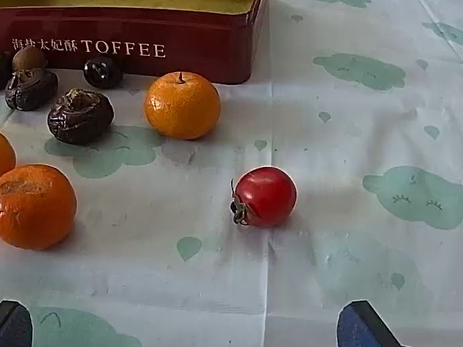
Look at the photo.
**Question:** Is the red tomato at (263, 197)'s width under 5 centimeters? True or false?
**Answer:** True.

